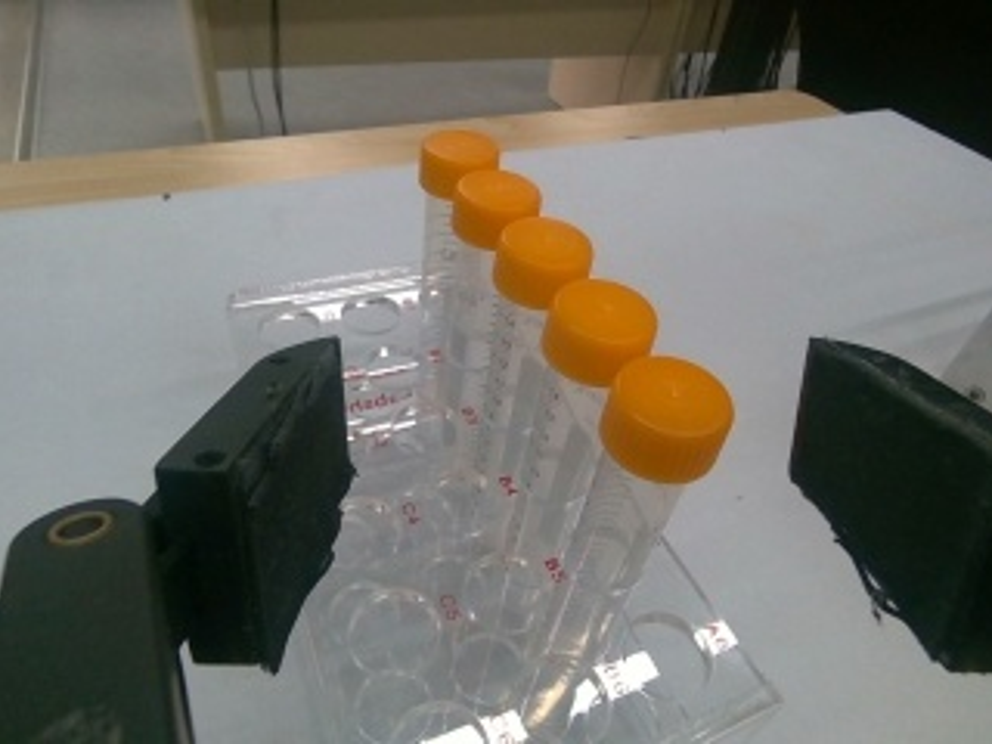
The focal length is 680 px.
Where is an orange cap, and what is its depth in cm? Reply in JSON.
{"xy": [668, 410], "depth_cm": 10.9}
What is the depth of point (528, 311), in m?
0.14
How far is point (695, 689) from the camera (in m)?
0.13
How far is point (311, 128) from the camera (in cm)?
200.2
